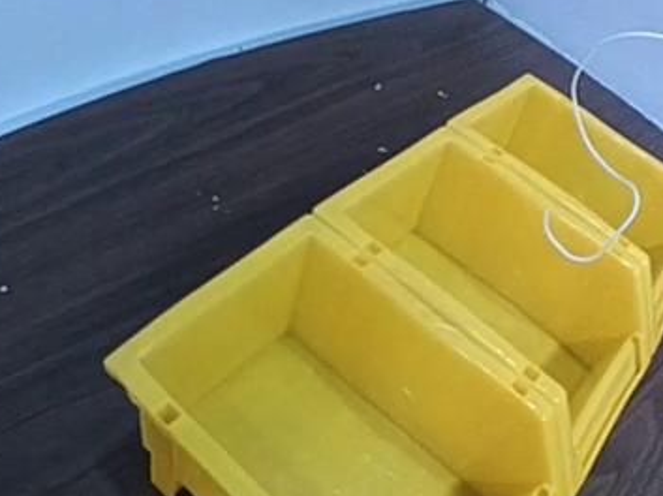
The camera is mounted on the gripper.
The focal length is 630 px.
When the spot at pixel [647, 495] and the spot at pixel [568, 466] are compared by distance to the camera, the closer is the spot at pixel [568, 466].
When the spot at pixel [21, 423] and the spot at pixel [237, 124] are compared by distance to the camera, the closer is the spot at pixel [21, 423].
When the spot at pixel [647, 147] and the spot at pixel [134, 108] are compared by distance to the camera, the closer is the spot at pixel [134, 108].
Along the camera's viewing axis, the spot at pixel [596, 76] is 69.9 cm out.
As the crow flies, the spot at pixel [21, 423] to the spot at pixel [596, 76] is 69.7 cm.
The distance from the spot at pixel [568, 466] to the spot at pixel [647, 147] is 42.2 cm.
Between the spot at pixel [134, 108] and the spot at pixel [647, 495], the distance is 43.0 cm.
